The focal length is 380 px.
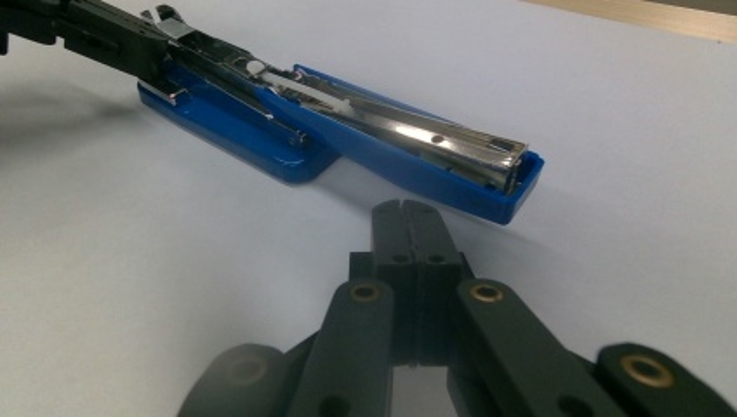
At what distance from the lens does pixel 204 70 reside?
7.23 inches

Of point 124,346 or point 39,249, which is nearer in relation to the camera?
point 124,346

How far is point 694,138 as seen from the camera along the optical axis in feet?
0.554

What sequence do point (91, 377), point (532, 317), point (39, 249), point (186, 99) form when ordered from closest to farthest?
point (532, 317)
point (91, 377)
point (39, 249)
point (186, 99)

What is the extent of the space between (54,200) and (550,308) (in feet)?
0.676

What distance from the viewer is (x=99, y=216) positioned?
159 mm

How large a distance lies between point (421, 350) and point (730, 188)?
0.157 m

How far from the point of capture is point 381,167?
5.36 inches

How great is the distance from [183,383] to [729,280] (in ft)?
0.583

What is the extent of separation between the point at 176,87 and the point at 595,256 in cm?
20.4

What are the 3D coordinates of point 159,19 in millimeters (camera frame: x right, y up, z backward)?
(-111, 100, -199)

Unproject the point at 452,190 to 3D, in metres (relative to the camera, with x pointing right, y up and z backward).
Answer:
(0.027, 0.006, -0.119)

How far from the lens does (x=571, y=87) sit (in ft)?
0.653

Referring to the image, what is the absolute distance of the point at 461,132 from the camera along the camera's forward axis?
12.2cm

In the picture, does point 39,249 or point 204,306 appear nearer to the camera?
point 204,306

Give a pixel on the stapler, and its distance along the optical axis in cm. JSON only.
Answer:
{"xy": [391, 148], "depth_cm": 12.7}

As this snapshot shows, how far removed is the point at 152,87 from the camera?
0.196 meters

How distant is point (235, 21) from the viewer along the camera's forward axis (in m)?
0.275
